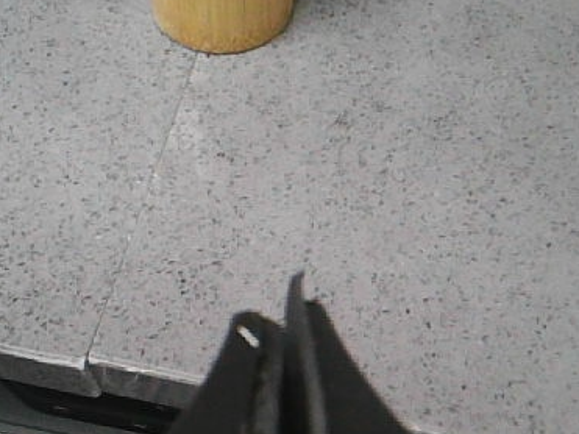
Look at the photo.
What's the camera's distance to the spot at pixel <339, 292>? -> 33.9 cm
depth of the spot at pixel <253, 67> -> 40.5 cm
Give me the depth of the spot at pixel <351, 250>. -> 35.0 cm
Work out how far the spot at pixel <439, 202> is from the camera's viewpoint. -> 36.5 cm
